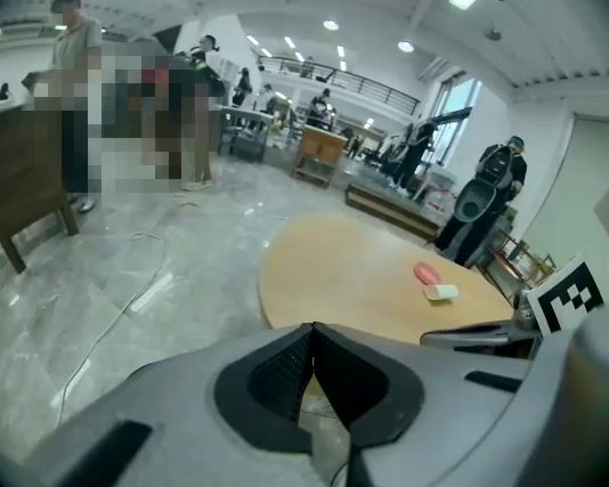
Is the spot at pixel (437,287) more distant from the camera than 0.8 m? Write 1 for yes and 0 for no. 0
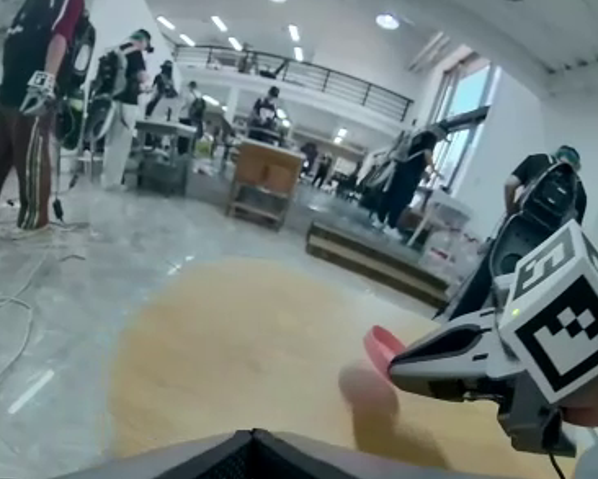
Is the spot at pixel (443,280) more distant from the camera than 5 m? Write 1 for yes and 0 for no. 0
